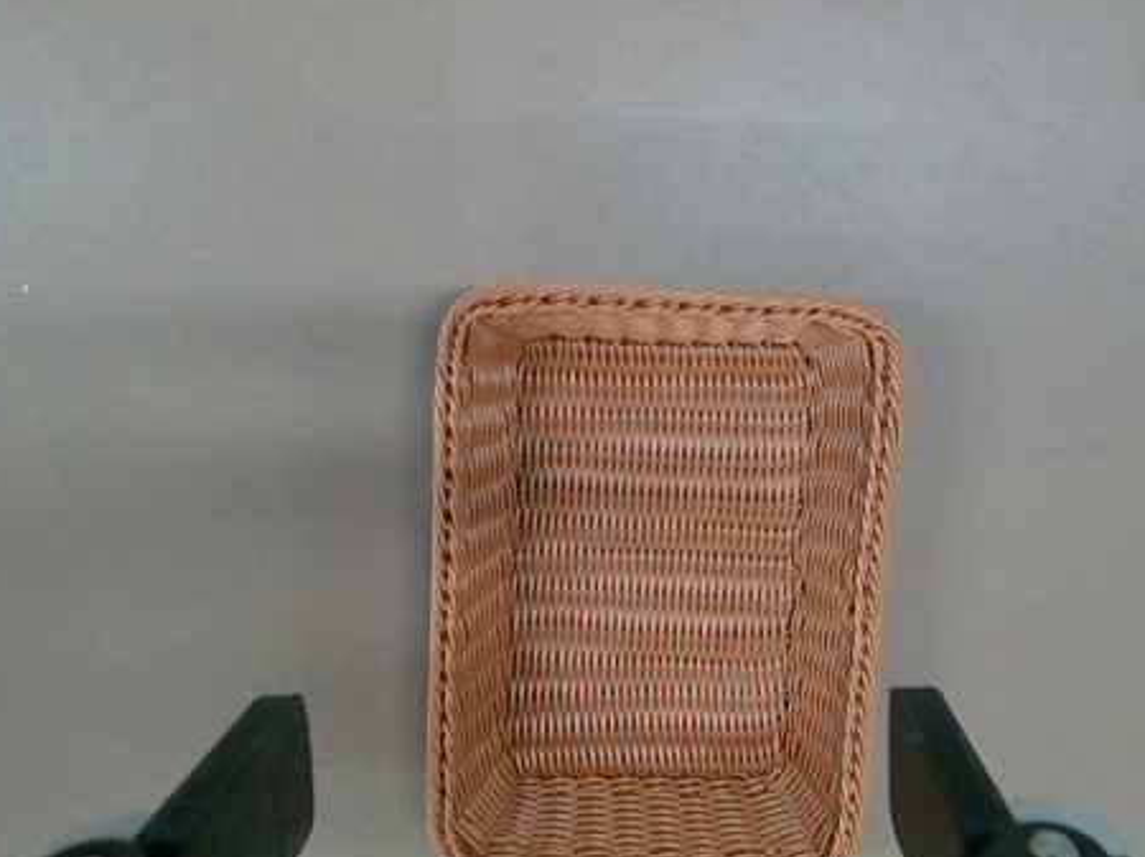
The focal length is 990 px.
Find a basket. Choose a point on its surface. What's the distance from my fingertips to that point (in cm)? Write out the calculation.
Where the fingertips would meet: at (600, 708), depth: about 16.4 cm
Basket: at (662, 461), depth: about 57.8 cm
Ahead = object depth - fingertip depth = 57.8 - 16.4 = 41.4 cm
Right of the fingertips: about 0.9 cm
Down from the fingertips: about 0.6 cm
Straight-line distance = sqrt(ahead^2 + right^2 + down^2) = sqrt(41.4^2 + 0.9^2 + 0.6^2) = 41.4 cm
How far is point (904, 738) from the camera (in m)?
0.137
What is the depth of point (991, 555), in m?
0.591
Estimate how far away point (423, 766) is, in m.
0.603
